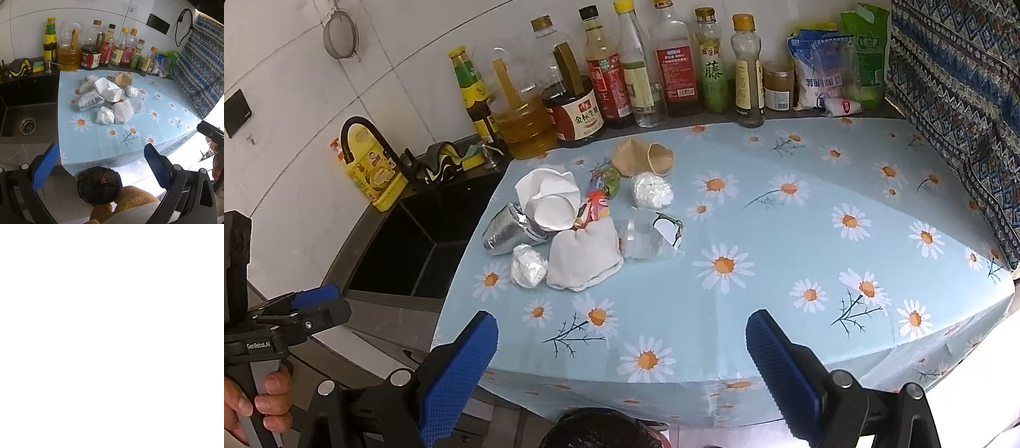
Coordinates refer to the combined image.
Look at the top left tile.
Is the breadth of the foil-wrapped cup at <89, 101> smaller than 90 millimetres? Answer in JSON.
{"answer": true}
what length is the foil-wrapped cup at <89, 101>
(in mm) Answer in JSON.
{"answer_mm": 76}
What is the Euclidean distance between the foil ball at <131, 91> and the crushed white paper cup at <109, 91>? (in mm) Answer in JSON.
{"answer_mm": 133}
